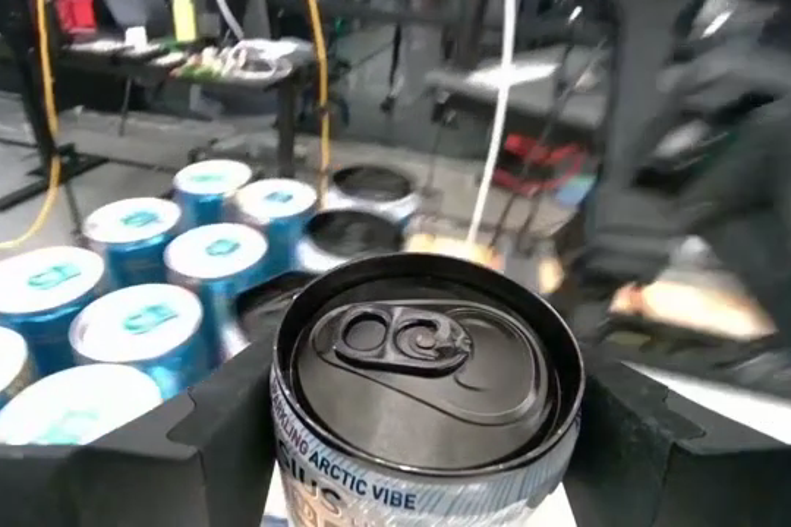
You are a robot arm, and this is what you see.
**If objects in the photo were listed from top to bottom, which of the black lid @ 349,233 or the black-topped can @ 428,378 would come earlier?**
the black lid

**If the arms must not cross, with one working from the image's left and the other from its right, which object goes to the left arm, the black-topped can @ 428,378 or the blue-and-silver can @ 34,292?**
the blue-and-silver can

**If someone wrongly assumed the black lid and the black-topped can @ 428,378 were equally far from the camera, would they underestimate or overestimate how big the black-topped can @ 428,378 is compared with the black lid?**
overestimate

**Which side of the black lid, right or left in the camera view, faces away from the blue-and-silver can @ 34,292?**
right

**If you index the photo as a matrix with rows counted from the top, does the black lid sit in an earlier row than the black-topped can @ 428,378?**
yes

